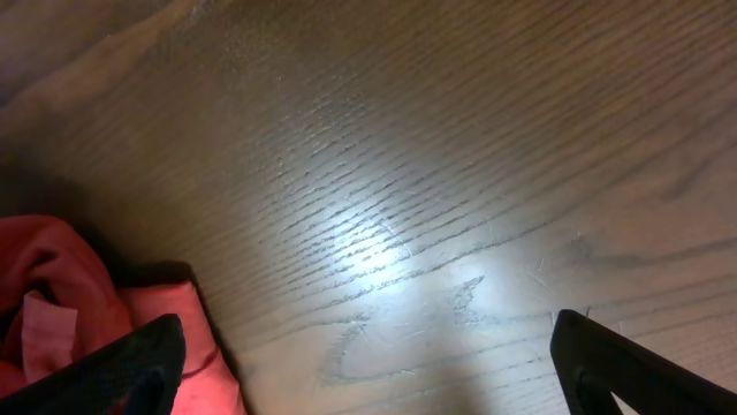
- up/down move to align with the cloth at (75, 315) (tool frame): 0.058 m down.
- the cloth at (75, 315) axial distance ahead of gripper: 0.076 m.
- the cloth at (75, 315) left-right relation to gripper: Left.
